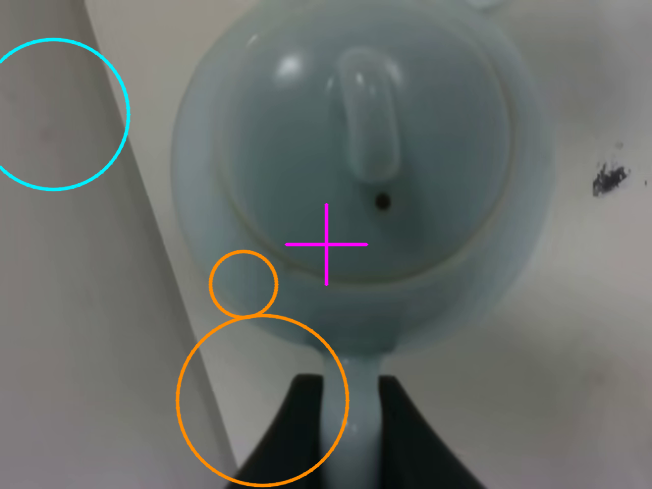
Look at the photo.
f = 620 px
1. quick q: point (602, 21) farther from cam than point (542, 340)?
no
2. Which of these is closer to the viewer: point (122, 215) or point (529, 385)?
It looks like point (529, 385) is nearer.
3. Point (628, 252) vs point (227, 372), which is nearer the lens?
Point (628, 252) is closer.
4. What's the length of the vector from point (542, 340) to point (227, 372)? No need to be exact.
Estimated: 154 millimeters.
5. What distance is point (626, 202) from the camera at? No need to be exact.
Approximately 181 millimeters.
